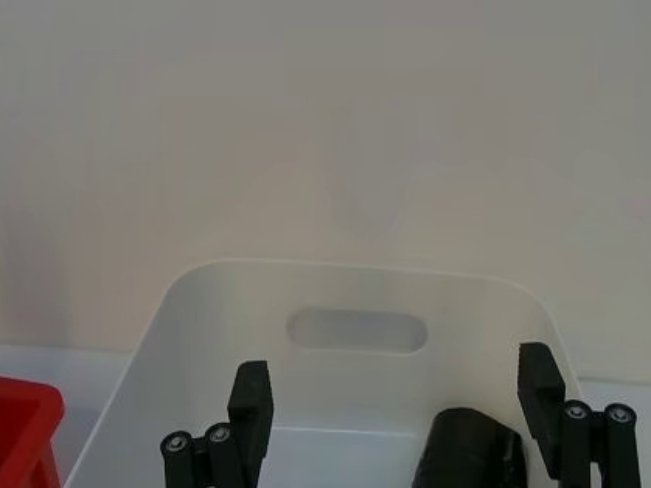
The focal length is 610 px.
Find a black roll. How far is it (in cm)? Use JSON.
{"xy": [469, 456], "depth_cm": 32.0}
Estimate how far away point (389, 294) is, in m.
0.333
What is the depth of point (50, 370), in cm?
40.0
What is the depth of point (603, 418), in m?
0.136
